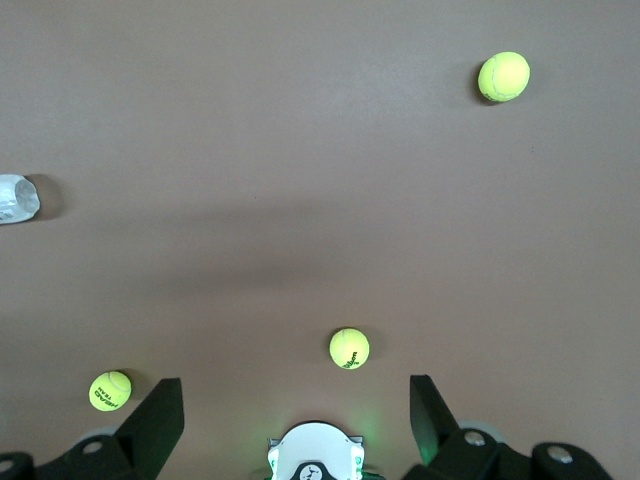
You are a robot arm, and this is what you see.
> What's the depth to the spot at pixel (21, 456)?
about 9.8 centimetres
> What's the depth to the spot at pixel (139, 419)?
about 11.9 centimetres
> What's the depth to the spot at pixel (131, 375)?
about 73.5 centimetres
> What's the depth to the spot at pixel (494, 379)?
about 71.7 centimetres
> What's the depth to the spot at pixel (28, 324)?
about 71.2 centimetres
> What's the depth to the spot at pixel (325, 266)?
about 66.7 centimetres
